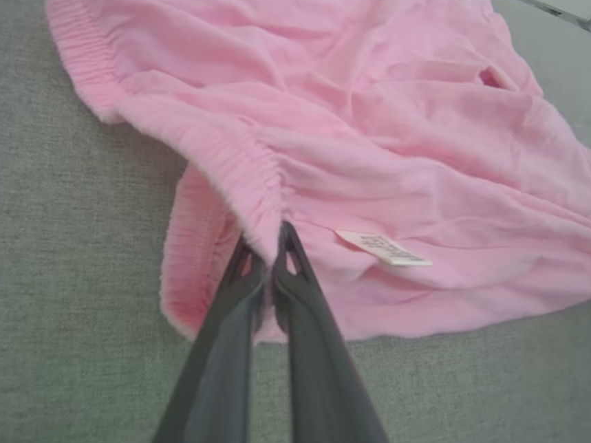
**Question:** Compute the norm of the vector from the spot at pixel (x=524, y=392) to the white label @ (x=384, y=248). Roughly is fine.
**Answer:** ~12 centimeters

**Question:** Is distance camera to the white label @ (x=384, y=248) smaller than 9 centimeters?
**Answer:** no

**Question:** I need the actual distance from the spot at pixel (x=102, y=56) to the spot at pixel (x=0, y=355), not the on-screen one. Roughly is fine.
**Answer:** ~13 centimeters

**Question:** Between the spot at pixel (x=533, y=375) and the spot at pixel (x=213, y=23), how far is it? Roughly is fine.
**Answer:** ~25 centimeters

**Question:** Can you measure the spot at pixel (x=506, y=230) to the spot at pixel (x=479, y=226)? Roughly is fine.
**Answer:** ~2 centimeters

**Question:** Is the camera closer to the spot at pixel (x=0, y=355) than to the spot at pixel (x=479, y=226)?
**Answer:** yes

